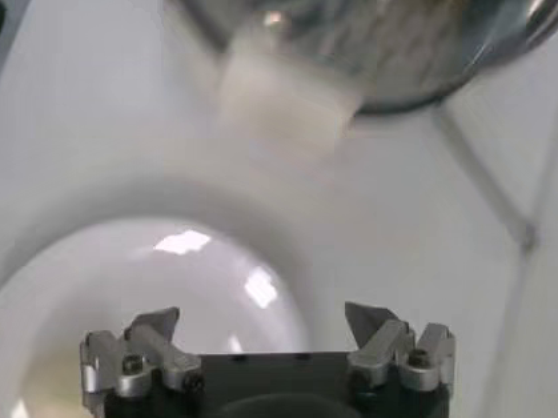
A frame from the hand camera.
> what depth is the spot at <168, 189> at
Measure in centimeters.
Approx. 44.1 cm.
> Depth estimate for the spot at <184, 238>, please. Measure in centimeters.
Approx. 43.2 cm.
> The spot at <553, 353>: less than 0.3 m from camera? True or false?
False.
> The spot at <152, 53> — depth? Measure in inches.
Approx. 17.5 in.
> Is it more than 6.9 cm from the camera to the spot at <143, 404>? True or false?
True.
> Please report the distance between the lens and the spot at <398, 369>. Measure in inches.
Approx. 6.3 in.
